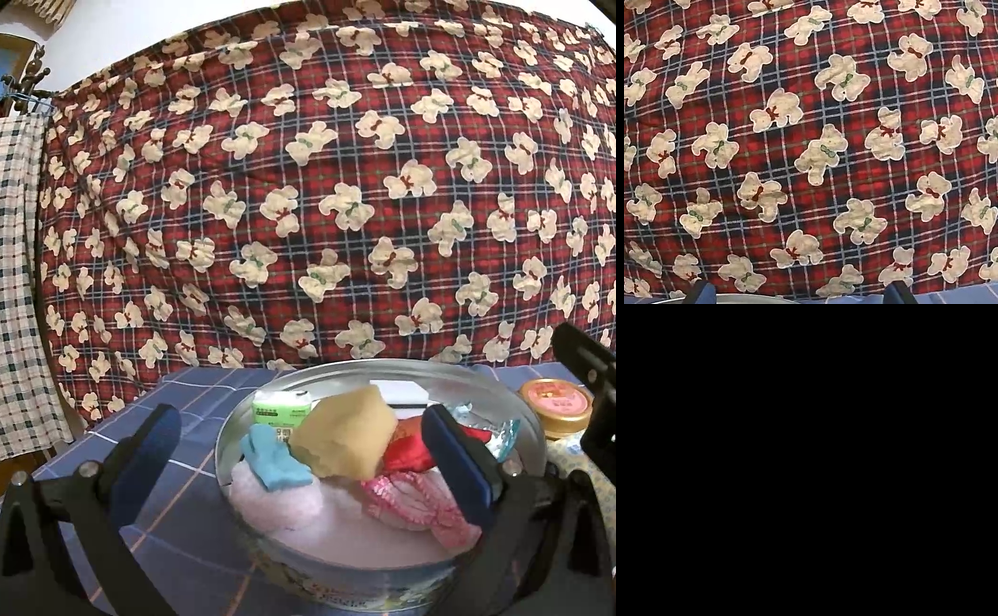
Find the depth of the spot at pixel (971, 46). I need it in centimetres. A rough figure will do. Number only.
=> 42
What's the depth of the spot at pixel (770, 82) in this frame (centimetres)? A rough figure will do. Number only.
=> 43
How much distance separates the camera from the spot at pixel (783, 19) (centimetres)? A rough figure will do. Number only.
=> 46
Guess how far the spot at pixel (845, 217) is from the lens. I need it in centimetres. A rough figure will do. Number only.
=> 42
Work out how far the spot at pixel (941, 27) is from the camera's viewpoint. I need it in centimetres. A rough figure will do. Number only.
=> 41
